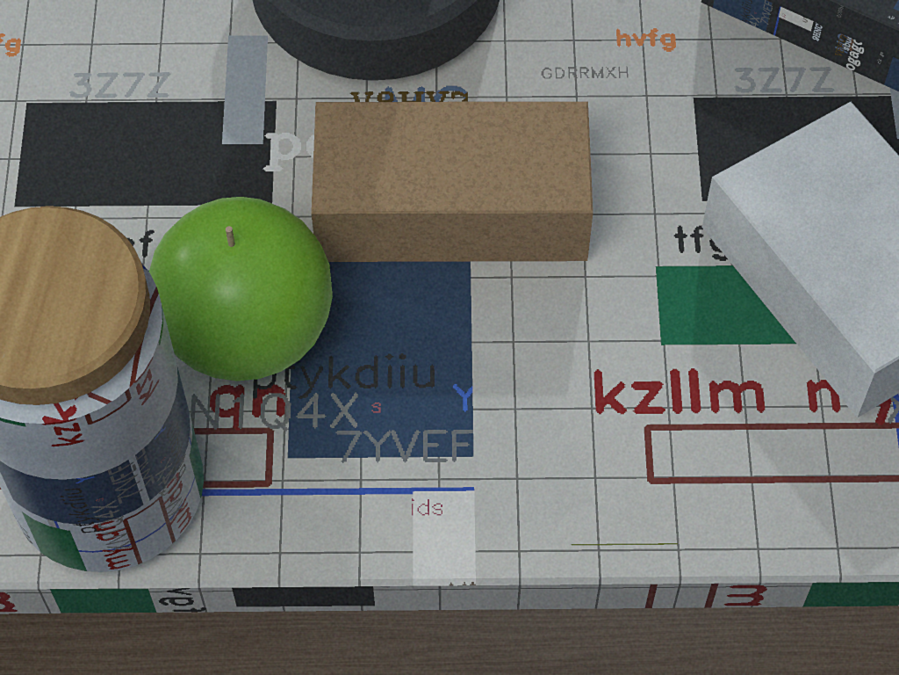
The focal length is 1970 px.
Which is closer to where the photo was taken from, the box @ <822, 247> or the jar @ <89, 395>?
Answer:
the jar
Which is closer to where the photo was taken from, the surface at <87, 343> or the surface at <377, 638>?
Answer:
the surface at <87, 343>
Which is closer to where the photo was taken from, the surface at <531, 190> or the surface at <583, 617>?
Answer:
the surface at <531, 190>
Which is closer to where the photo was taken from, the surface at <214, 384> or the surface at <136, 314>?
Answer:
the surface at <136, 314>
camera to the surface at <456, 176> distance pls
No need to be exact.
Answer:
30 inches
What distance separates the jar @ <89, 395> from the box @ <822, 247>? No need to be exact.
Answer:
12 inches
